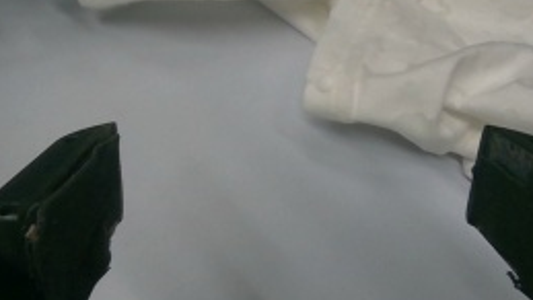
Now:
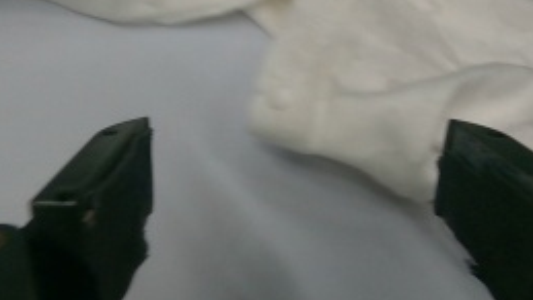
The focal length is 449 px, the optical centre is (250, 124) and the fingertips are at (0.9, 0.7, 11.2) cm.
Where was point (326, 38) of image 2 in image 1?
[357, 38]
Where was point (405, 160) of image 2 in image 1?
[423, 119]
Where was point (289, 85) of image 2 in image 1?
[331, 74]
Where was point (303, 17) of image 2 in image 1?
[338, 24]
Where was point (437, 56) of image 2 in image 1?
[447, 44]
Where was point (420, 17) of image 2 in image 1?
[433, 16]
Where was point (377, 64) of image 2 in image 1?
[399, 53]
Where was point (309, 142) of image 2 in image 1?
[350, 113]
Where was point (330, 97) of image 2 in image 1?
[363, 79]
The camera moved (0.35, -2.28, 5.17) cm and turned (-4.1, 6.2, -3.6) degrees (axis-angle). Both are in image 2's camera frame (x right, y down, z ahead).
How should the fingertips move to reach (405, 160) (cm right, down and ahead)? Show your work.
Same point in image 1: (423, 119)
Lens distortion: small
Corrected for the turn = (423, 119) rotated by (4.1, -6.2, 3.6) degrees = (371, 97)
Disparity in y = 97 - 160 = -63 px
Pixels from centre = 97 - 124 = -27 px
Depth = (focal length * move down - pixels from centre * move ahead) / disparity = (449 * (-2.28) - (-27) * 5.17) / (-63) = (-1023.72 - (-139.59)) / (-63) = -884.13 / (-63) = 14.0 cm
Right of the camera = (x - centre x) * depth / focal length = (405 - 250) * 14.0 / 449 = 4.8 cm
Down from the camera = (y - centre y) * depth / focal length = (160 - 124) * 14.0 / 449 = 1.1 cm
Offset = (right, down, depth) - fingertips = (4.8, 1.1, 14.0) - (0.9, 0.7, 11.2) = (3.9, 0.4, 2.8) cm
Between the fingers? no
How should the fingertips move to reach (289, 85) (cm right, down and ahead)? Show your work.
Same point in image 1: (331, 74)
Lens distortion: small
Corrected for the turn = (331, 74) rotated by (4.1, -6.2, 3.6) degrees = (286, 46)
Disparity in y = 46 - 85 = -39 px
Pixels from centre = 46 - 124 = -78 px
Depth = (focal length * move down - pixels from centre * move ahead) / disparity = (449 * (-2.28) - (-78) * 5.17) / (-39) = (-1023.72 - (-403.26)) / (-39) = -620.46 / (-39) = 15.9 cm
Right of the camera = (x - centre x) * depth / focal length = (289 - 250) * 15.9 / 449 = 1.4 cm
Down from the camera = (y - centre y) * depth / focal length = (85 - 124) * 15.9 / 449 = -1.4 cm
Offset = (right, down, depth) - fingertips = (1.4, -1.4, 15.9) - (0.9, 0.7, 11.2) = (0.5, -2.1, 4.7) cm
Between the fingers? no
